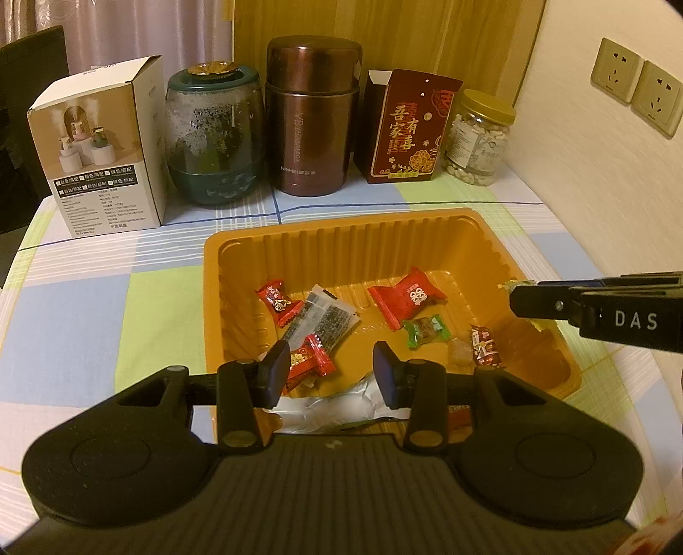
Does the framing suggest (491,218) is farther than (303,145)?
Yes

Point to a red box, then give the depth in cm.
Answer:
[410, 128], 37.6 cm

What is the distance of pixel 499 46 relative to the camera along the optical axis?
38.2 centimetres

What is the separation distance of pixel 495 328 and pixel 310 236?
0.643 ft

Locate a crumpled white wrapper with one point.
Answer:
[337, 404]

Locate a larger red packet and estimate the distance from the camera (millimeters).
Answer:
(406, 297), 281 millimeters

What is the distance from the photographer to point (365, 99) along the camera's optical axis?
14.79 inches

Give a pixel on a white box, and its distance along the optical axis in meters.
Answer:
[100, 150], 0.241 meters

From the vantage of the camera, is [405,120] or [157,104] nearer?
[157,104]

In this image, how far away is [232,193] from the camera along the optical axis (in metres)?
0.35

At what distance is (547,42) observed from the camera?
1.163 feet

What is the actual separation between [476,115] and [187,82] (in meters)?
0.39

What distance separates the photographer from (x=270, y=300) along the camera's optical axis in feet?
0.90

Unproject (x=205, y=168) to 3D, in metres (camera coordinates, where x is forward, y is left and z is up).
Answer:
(0.321, 0.141, 0.112)

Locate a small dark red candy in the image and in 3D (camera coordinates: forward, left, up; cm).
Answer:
(485, 351), at (25.4, -13.6, -7.3)

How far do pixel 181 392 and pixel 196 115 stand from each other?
293mm

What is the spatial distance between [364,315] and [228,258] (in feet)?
0.43

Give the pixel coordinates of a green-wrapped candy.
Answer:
(425, 331)

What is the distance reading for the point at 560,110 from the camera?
0.39 metres

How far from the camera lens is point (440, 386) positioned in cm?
8.3

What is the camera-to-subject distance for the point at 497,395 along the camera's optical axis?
0.07m

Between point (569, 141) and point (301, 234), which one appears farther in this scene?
point (569, 141)

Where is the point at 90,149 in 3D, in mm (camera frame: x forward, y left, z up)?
(235, 245, 122)
